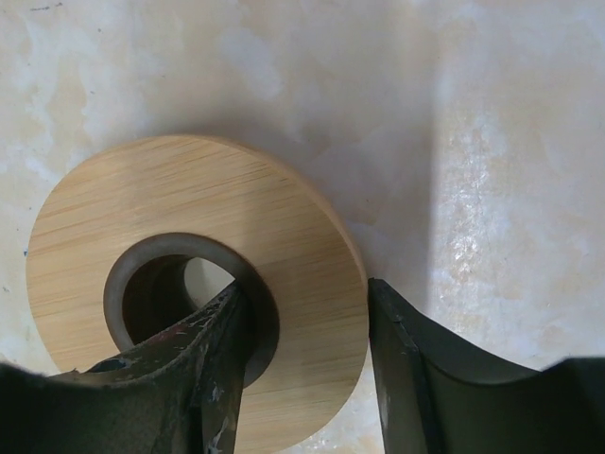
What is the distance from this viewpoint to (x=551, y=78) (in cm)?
11.9

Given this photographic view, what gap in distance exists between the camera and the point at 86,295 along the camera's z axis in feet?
0.47

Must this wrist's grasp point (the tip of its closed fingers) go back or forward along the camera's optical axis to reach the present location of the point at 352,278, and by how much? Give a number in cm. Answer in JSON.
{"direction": "back", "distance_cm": 2.6}

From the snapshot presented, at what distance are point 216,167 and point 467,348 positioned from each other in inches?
3.24

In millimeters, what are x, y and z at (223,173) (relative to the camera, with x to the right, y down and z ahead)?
(-23, -16, 121)

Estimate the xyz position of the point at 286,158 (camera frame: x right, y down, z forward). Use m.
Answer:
(-0.005, -0.024, 0.142)

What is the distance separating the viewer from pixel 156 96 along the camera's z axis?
14.5 centimetres

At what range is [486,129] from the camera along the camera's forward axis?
0.417 ft

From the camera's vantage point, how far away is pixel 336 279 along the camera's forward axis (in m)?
0.12

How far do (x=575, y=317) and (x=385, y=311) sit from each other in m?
0.08

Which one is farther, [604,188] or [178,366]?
[604,188]

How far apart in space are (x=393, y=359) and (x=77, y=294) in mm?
110

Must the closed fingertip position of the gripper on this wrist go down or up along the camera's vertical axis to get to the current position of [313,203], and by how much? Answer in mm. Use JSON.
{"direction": "up", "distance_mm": 28}

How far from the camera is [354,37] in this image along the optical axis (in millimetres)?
127

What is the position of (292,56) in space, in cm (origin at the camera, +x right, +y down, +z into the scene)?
(-0.3, -5.5, 13.2)

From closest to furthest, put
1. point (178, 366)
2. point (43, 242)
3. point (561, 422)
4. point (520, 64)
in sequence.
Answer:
point (561, 422) < point (178, 366) < point (520, 64) < point (43, 242)

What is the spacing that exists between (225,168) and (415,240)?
0.07 metres

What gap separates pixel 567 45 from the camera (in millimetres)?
116

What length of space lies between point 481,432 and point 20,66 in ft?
0.59

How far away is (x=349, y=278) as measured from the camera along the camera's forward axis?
0.12m

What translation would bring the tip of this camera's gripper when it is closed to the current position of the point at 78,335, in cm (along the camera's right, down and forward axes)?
(-8.4, 1.7, 0.1)

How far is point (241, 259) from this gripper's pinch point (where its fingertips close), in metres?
0.03

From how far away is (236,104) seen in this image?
140 millimetres

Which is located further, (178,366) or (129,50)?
(129,50)

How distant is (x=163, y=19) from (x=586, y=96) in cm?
13.6

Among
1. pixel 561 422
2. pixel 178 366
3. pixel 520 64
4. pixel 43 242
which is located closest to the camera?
pixel 561 422

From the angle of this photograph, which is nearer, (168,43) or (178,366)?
(178,366)
